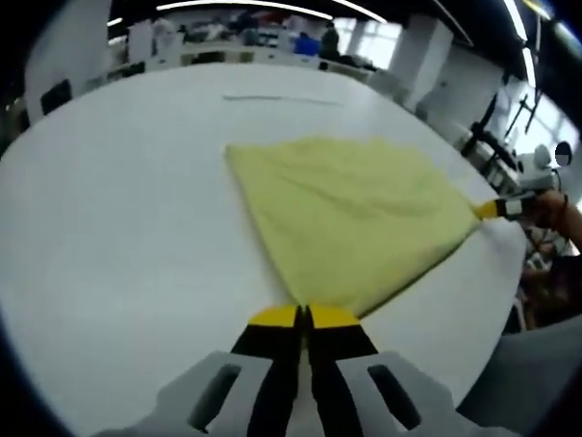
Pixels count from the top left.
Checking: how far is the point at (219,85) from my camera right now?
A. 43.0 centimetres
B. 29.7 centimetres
A.
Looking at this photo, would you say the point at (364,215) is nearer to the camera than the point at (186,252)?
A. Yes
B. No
B.
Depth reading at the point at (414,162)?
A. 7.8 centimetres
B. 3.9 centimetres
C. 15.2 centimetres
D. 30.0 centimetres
D.
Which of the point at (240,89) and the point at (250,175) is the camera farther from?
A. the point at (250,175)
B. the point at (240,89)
B.
